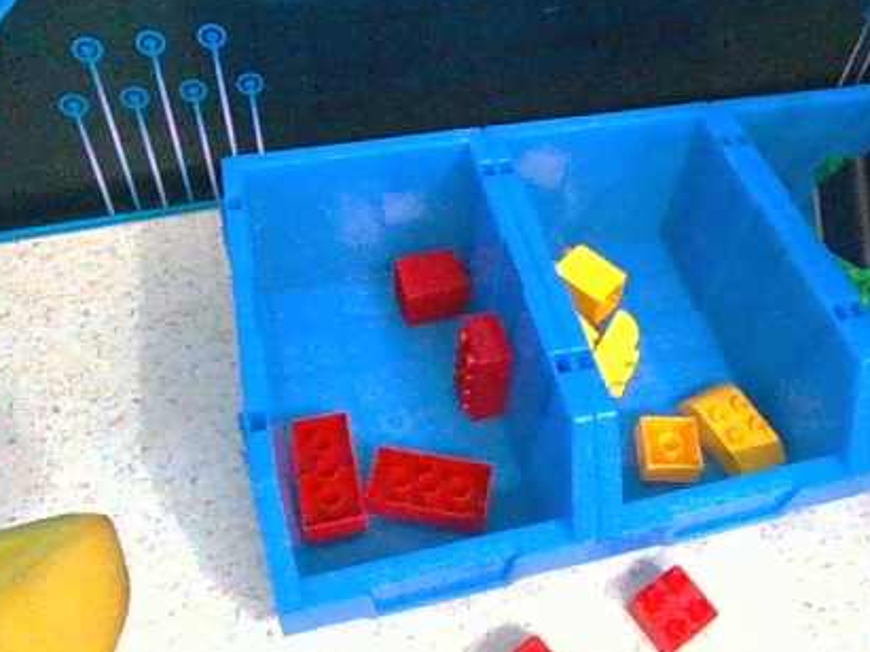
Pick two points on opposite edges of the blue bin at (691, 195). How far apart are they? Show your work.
Real span ≈ 24.6 cm
Edges: (617, 114), (700, 531)
Span in pixels = √((700 - 617)² + (531 - 114)²) = 425 px
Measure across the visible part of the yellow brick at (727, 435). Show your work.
Real span ≈ 3.6 cm
Edges: (709, 450), (758, 413)
Span in pixels = √((758 - 709)² + (450 - 413)²) = 61 px
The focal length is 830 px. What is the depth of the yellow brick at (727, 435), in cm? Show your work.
Depth = focal length · real span / span in pixels = 830 · 3.6 / 61 = 49.0 cm
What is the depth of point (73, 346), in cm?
50.6
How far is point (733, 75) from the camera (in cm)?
68.2
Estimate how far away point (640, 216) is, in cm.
57.0
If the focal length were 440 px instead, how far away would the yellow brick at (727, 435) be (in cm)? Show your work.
Depth = focal length · real span / span in pixels = 440 · 3.6 / 61 = 26.0 cm
